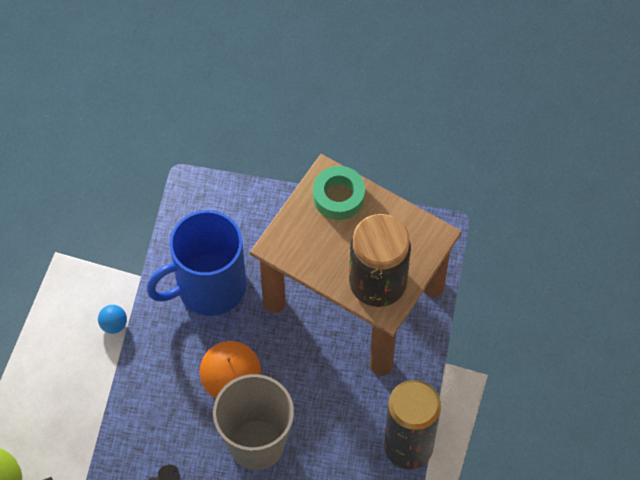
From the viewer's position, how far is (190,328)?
70.31 inches

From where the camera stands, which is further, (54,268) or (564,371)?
(564,371)

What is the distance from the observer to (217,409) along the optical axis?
5.382ft

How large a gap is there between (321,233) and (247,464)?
256 mm

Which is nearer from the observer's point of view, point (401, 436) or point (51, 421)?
point (401, 436)

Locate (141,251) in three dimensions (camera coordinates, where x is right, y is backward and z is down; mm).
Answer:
(-293, -2622, 19)

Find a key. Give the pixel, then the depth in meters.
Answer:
(167, 473), 1.707 meters

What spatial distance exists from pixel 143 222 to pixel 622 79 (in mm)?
862

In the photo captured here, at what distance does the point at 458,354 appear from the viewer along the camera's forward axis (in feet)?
8.332

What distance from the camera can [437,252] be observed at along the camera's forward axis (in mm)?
1677

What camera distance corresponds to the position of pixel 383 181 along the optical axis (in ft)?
8.791

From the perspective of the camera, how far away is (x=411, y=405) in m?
1.602

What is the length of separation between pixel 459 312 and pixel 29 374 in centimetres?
97.6

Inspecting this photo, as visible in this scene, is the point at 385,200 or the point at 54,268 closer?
the point at 385,200

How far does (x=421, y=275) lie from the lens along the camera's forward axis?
1665 mm

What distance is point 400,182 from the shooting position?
2.679 metres

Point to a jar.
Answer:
[379,260]

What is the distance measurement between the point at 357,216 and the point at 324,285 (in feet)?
0.289

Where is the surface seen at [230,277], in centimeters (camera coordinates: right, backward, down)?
(-9.7, -172.5, 4.0)
